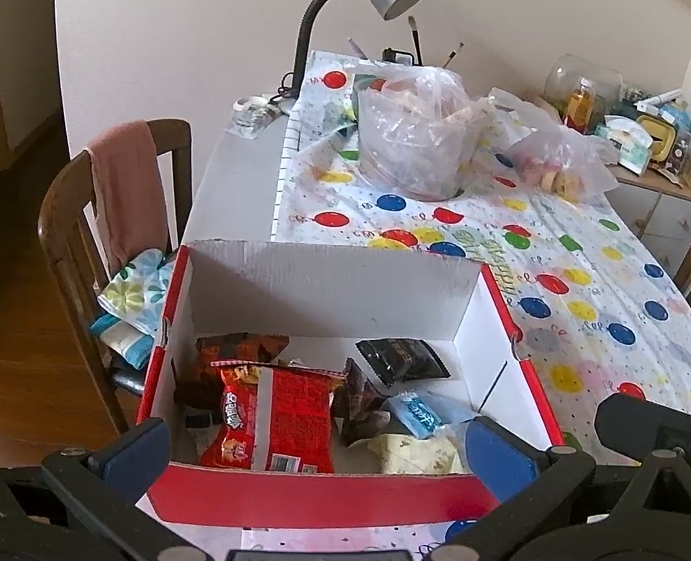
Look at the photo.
Prompt: At what distance from the camera does the surface at column 557, row 53 appear?
[A] 109 centimetres
[B] 172 centimetres
[C] 271 centimetres
[D] 70 centimetres
Response: [A]

Prompt: I want to know how far the surface at column 305, row 74 is from the camera.
[A] 94 centimetres
[B] 49 centimetres
[C] 26 centimetres
[D] 13 centimetres
Response: [A]

Prompt: How far apart, point to point, are the surface at column 536, row 527 and the surface at column 318, row 423?
[A] 9 centimetres
[B] 26 centimetres
[C] 44 centimetres
[D] 15 centimetres
Response: [B]

Prompt: the surface at column 313, row 9 vs the surface at column 365, row 403, which is further away
[A] the surface at column 313, row 9
[B] the surface at column 365, row 403
Response: [A]

